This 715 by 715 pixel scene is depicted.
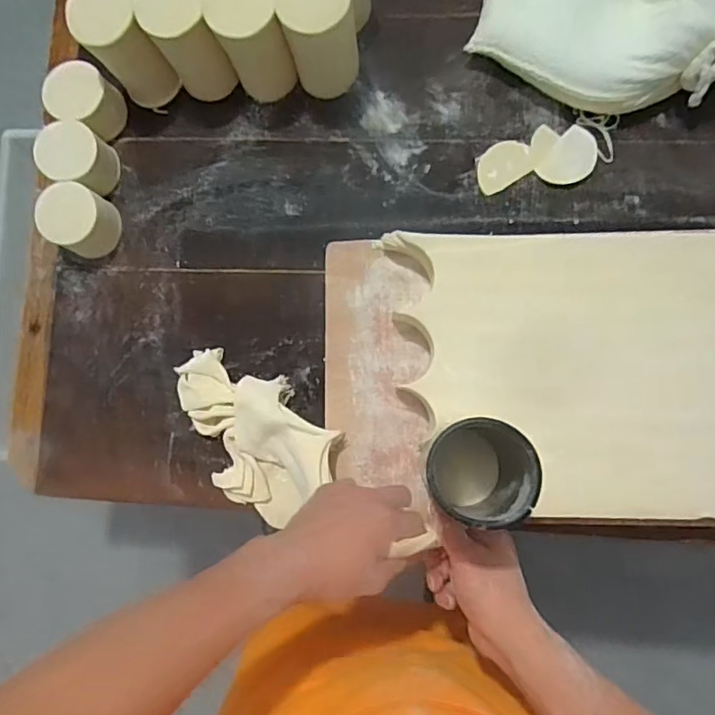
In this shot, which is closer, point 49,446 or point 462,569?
point 462,569

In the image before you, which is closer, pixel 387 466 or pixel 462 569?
pixel 462 569

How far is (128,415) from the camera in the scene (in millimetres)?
644

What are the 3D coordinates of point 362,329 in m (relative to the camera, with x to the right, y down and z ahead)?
(0.005, -0.029, 0.615)

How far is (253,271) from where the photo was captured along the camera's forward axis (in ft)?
2.15

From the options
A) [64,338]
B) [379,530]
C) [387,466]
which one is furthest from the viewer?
[64,338]

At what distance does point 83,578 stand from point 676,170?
4.998ft

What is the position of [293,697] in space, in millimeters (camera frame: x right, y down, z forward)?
(-63, 330, 538)

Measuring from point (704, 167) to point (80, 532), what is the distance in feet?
4.98

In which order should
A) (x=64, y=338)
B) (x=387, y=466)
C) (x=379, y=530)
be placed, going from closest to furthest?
(x=379, y=530) < (x=387, y=466) < (x=64, y=338)

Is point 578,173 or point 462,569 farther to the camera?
point 578,173

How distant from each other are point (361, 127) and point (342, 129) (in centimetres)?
2.2

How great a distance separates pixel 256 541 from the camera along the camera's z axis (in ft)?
1.46

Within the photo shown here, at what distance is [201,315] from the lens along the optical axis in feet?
2.15

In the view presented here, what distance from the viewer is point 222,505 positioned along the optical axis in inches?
24.95

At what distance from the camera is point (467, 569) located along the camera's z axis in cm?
48.7

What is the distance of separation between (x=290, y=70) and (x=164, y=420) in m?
0.42

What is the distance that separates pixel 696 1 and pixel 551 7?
13.7 centimetres

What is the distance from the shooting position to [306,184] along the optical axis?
2.167 feet

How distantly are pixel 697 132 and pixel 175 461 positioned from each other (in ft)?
2.25

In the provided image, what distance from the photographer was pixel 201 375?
2.068 ft

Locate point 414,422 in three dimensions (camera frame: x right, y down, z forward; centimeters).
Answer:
(6.0, 6.9, 59.2)

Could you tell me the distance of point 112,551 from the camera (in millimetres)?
1419
